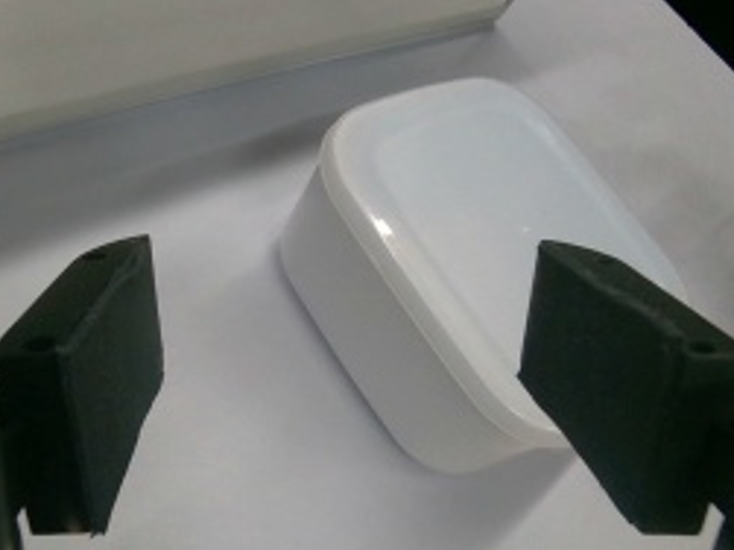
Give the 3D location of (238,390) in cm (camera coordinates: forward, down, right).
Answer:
(21.0, 3.9, -4.4)

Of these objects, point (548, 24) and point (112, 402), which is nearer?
point (112, 402)

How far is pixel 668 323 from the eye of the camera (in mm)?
84

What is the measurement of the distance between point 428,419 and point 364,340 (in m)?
0.033

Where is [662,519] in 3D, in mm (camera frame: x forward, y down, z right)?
(86, 32, 38)

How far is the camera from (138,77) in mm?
241

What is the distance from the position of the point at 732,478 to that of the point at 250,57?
0.248 meters

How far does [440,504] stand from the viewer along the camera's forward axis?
223mm

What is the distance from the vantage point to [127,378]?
8.7cm

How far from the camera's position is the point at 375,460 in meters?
0.220

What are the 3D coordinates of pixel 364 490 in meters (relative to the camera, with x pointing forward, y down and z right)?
(0.213, 0.073, -0.001)

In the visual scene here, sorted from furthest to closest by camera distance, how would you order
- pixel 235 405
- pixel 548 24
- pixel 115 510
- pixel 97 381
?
pixel 548 24, pixel 235 405, pixel 115 510, pixel 97 381

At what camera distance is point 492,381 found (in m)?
0.179

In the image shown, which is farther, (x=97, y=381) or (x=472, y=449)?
(x=472, y=449)

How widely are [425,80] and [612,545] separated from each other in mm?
238

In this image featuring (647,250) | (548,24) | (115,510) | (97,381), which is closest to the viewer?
(97,381)

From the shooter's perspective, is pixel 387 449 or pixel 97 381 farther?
pixel 387 449

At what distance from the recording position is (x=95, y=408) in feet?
0.249

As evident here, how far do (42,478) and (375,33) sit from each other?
0.297 metres

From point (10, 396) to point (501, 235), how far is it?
6.64 inches

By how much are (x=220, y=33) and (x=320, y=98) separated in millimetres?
54

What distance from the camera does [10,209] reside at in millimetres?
203

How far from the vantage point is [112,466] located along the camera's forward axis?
0.080 meters
